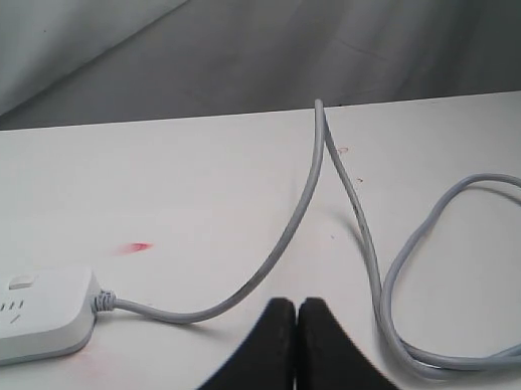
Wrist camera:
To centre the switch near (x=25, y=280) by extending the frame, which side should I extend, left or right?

left

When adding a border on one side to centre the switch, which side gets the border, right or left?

left

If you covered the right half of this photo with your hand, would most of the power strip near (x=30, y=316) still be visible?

yes

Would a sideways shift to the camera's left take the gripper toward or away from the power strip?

toward

